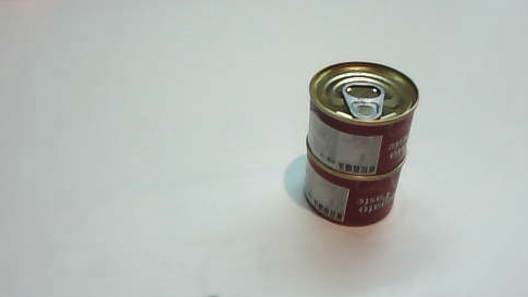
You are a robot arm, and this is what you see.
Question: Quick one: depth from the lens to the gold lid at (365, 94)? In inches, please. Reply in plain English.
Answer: About 9 inches.

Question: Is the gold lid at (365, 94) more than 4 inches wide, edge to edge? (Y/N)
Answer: N

